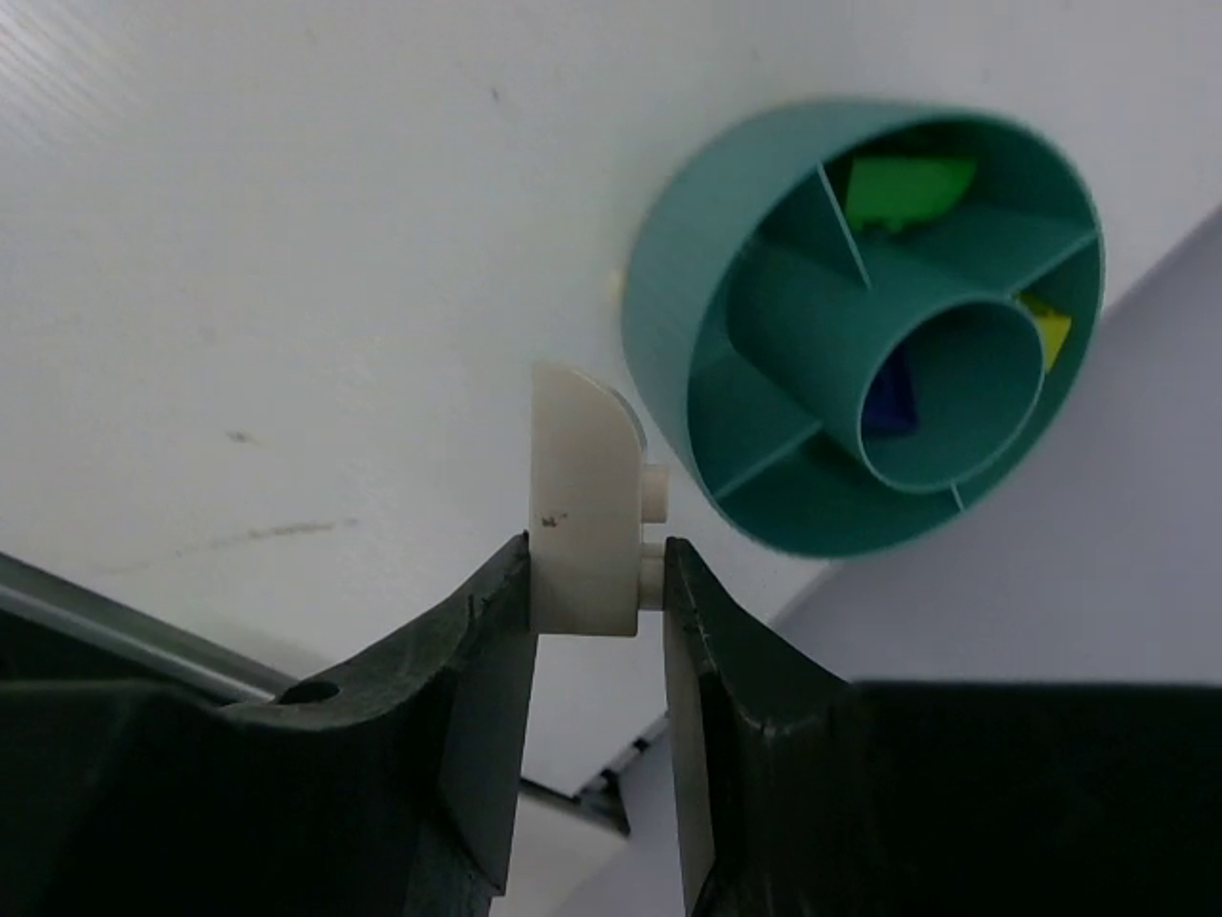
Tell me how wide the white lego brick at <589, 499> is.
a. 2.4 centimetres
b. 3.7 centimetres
a.
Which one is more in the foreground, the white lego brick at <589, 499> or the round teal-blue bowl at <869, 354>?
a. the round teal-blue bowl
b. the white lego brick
b.
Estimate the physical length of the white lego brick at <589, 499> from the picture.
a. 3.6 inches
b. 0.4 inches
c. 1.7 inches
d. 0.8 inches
c.
